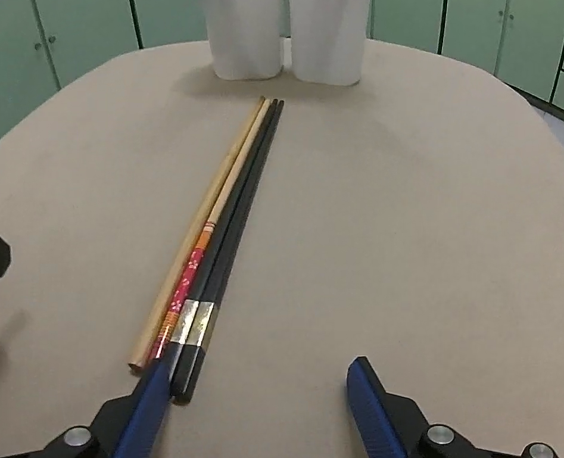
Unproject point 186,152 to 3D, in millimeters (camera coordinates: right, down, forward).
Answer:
(-61, -51, 229)

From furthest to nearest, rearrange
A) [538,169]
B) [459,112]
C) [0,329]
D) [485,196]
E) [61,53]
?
1. [61,53]
2. [459,112]
3. [538,169]
4. [485,196]
5. [0,329]

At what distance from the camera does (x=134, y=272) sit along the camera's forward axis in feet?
0.508

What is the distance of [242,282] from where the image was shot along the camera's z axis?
0.492 ft

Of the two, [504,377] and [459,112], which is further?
[459,112]

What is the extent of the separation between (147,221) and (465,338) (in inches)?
6.27

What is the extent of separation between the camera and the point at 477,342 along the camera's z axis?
0.125 meters

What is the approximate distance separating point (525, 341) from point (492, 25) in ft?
7.135

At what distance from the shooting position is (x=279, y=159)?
0.715 feet

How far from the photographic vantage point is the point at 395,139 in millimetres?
238

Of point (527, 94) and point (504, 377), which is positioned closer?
point (504, 377)

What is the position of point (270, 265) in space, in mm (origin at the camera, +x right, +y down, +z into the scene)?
(-5, 16, 156)

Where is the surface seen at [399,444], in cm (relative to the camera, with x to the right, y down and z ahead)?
(2.8, 4.8, 6.9)

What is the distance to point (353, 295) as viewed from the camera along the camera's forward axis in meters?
0.144

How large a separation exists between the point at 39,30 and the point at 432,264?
5.052 feet

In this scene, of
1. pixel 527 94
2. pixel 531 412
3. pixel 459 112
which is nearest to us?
pixel 531 412

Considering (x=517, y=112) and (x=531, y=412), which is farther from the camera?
(x=517, y=112)

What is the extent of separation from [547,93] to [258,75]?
2075 mm

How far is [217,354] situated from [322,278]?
2.11 inches

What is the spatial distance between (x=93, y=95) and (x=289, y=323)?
34.2 cm

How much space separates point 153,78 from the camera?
0.355m

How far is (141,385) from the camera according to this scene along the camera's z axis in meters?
0.093

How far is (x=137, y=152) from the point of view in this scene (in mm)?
236
